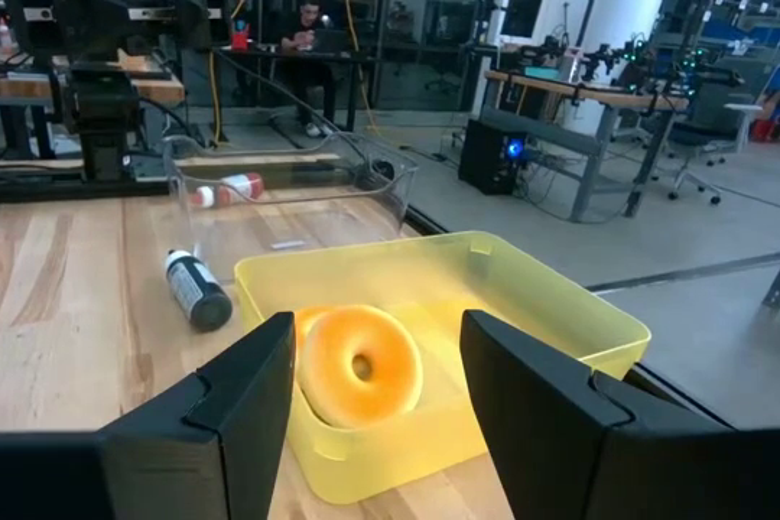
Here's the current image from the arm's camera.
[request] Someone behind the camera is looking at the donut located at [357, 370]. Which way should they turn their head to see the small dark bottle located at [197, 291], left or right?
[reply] left
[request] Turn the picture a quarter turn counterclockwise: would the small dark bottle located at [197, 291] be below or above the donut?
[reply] below
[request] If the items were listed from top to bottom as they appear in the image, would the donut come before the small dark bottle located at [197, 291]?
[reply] no
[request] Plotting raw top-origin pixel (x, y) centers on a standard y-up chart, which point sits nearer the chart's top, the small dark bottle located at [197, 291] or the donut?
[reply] the donut
